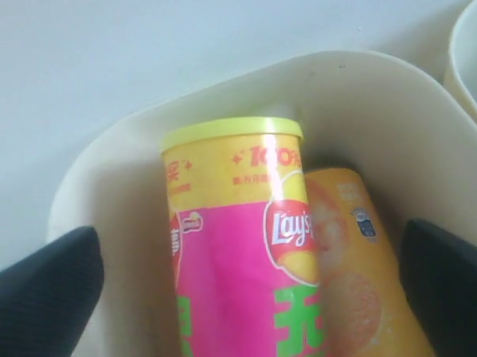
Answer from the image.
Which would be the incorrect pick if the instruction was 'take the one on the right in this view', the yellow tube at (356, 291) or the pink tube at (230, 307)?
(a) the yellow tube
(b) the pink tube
(b)
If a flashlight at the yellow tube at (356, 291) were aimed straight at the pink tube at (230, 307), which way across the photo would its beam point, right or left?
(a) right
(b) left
(b)
